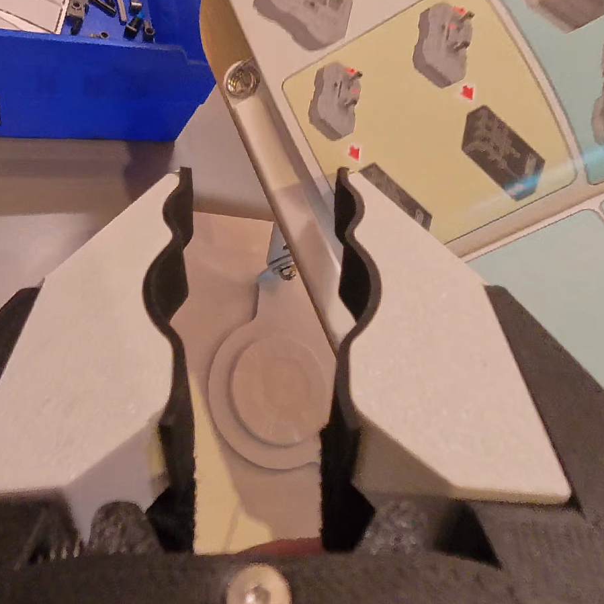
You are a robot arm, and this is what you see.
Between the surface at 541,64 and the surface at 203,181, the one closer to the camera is the surface at 541,64.
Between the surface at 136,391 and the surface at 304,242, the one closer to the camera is the surface at 136,391.
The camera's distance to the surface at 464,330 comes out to 8.8 cm.
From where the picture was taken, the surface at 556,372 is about 8.3 cm away.
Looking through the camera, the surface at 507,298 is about 9.4 cm away.
